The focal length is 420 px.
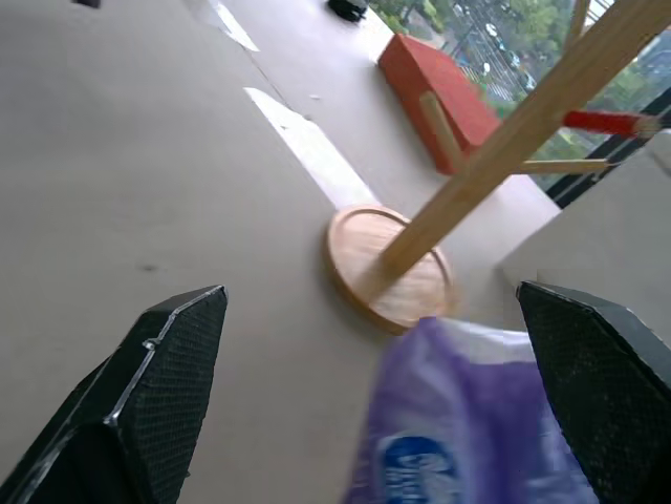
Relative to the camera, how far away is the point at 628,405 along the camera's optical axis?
6.4 centimetres

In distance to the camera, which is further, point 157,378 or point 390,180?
point 390,180

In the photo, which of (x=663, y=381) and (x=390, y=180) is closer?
(x=663, y=381)

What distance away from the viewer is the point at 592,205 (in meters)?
0.37

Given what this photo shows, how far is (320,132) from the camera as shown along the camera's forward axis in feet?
1.36

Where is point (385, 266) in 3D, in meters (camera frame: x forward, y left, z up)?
(0.323, -0.043, -0.011)

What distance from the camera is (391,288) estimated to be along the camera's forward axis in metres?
0.31

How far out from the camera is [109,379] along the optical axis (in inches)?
2.43

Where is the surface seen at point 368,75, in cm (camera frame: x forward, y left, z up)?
(57.4, -5.4, 24.6)

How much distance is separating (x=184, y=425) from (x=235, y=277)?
0.604 feet

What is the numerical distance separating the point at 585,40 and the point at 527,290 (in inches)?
7.44

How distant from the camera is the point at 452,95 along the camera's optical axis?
578 millimetres

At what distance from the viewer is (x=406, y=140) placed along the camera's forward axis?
1.655 ft

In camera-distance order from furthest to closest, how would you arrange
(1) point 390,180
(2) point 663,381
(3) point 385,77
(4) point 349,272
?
1. (3) point 385,77
2. (1) point 390,180
3. (4) point 349,272
4. (2) point 663,381

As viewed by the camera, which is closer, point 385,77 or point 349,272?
point 349,272

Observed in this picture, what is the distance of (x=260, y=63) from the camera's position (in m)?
0.44

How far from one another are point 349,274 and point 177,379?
8.96 inches

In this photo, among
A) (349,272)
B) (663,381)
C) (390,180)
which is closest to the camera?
(663,381)

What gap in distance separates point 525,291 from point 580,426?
0.107ft

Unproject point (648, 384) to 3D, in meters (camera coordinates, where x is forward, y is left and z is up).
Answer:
(0.061, -0.047, -0.020)

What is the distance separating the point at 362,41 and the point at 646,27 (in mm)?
501

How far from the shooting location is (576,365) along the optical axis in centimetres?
7.9

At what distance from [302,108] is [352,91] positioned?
0.399 ft
